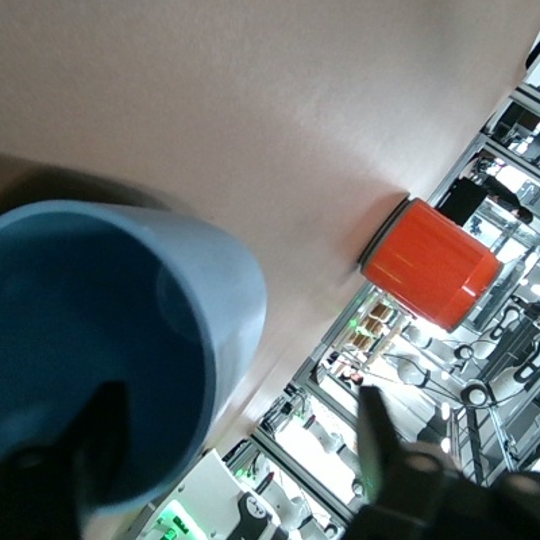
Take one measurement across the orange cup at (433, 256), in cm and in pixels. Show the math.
True size ≈ 17.3 cm
Endpoints: (400, 302), (457, 225)
Size in pixels = sqrt((457 - 400)^2 + (302 - 225)^2) = 96 px
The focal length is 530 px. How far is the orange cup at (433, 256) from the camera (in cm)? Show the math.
Distance = focal length * true size / size in pixels = 530 * 17.3 / 96 = 95.5 cm
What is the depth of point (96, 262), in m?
0.176
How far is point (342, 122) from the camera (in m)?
0.347
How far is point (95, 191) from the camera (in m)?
0.167
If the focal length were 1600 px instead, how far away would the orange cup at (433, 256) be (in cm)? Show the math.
Distance = focal length * true size / size in pixels = 1600 * 17.3 / 96 = 288.3 cm
